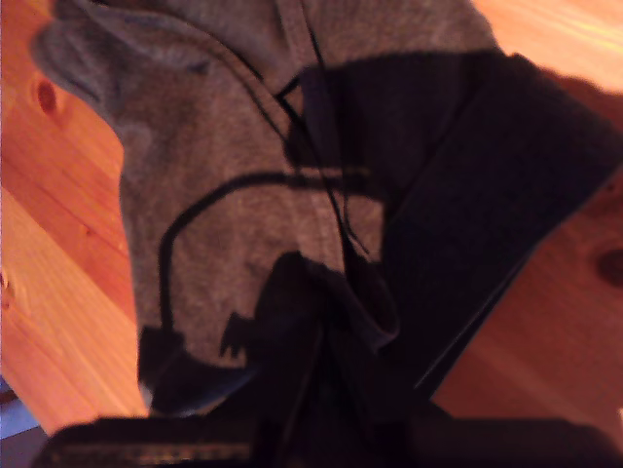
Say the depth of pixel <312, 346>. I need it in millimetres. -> 108 mm
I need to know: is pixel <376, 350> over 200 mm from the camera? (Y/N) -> N
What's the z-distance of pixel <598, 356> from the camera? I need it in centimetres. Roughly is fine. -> 13 cm
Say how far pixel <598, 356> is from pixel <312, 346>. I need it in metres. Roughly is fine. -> 0.09 m
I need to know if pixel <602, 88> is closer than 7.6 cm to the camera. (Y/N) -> N
